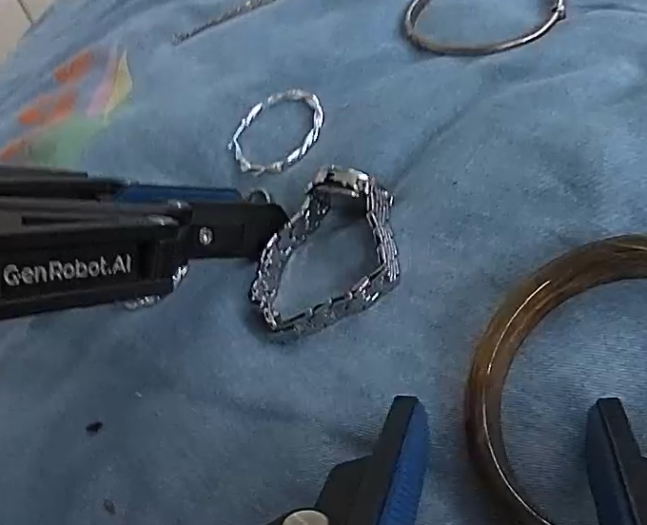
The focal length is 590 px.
What's the z-distance of the spot at (x=130, y=13) from the camera? Give it in centimetres.
=> 40.4 centimetres
For this image, determine the depth of the spot at (x=147, y=512). Give it in centimetres.
=> 14.8 centimetres
Report the depth value at the spot at (x=237, y=213). Give it in centimetres.
=> 18.2 centimetres
